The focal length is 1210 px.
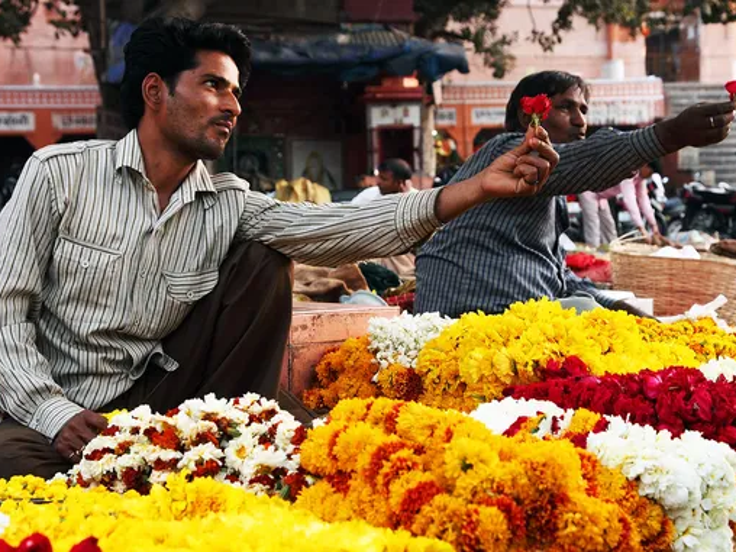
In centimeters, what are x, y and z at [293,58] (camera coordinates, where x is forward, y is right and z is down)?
(1433, -88, -257)

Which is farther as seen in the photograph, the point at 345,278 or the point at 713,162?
the point at 713,162

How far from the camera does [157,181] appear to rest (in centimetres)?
372

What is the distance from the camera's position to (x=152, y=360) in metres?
3.73

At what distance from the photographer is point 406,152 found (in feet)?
57.7

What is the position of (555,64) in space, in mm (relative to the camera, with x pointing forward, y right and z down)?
(26754, 4153, -4682)

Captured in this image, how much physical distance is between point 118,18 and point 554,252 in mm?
10764

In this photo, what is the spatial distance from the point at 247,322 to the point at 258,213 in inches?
13.7

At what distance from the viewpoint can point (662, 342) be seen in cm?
458

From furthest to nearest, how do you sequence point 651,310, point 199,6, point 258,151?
point 258,151, point 199,6, point 651,310

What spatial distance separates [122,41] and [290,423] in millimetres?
11461

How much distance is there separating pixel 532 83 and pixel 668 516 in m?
2.85

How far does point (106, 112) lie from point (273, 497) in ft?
44.1

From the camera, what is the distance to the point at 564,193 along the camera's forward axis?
14.4 ft

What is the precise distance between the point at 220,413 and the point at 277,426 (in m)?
0.15

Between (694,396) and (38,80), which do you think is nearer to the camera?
(694,396)

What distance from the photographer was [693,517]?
8.34 feet

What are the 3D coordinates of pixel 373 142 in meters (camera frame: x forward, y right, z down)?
(17.03, 0.07, -1.88)

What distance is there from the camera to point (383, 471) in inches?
93.7

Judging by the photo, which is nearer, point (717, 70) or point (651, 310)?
point (651, 310)

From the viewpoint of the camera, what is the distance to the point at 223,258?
3790 mm

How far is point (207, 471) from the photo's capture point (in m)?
2.88

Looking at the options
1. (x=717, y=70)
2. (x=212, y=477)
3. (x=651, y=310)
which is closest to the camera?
(x=212, y=477)
